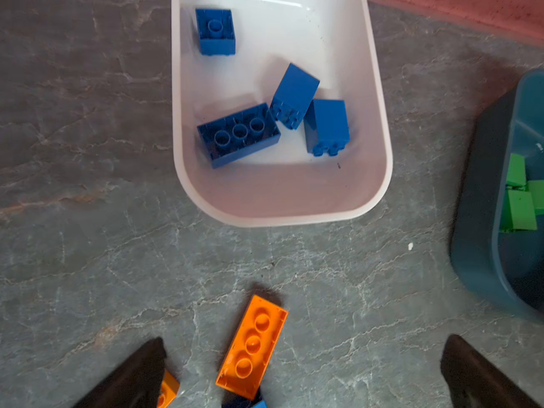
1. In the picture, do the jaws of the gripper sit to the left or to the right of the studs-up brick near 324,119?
left
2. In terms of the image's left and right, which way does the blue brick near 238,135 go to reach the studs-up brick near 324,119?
right
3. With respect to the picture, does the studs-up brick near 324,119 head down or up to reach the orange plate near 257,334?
down
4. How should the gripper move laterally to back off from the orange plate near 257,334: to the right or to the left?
right
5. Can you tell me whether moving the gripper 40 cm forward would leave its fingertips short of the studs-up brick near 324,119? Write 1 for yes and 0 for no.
0
